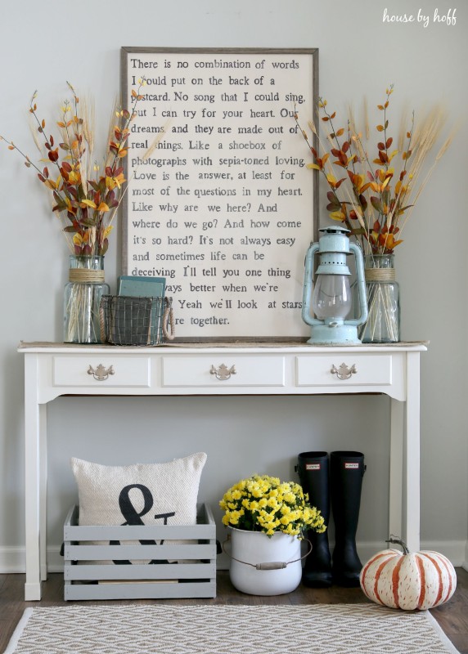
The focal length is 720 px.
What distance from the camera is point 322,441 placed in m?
2.90

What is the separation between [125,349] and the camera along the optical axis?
2.51m

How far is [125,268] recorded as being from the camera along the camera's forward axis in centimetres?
281

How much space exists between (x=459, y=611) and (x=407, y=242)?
1374 mm

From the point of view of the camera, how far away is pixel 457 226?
2887 millimetres

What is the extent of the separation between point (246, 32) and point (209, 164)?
1.77ft

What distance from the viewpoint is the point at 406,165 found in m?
2.86

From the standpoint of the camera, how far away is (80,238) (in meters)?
2.71

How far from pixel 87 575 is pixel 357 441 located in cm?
115

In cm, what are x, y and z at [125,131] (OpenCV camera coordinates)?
(-41, -74, 272)

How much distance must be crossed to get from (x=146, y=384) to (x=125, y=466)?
37cm

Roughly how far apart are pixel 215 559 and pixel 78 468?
0.59 meters

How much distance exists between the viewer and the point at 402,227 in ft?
9.25

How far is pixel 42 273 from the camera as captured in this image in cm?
282

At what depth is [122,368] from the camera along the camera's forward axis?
2531 millimetres

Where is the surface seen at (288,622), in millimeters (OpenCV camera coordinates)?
(174, 944, 2309)

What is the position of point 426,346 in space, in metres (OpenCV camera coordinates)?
(0.74, 0.07, 2.78)

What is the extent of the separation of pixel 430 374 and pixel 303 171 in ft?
3.13
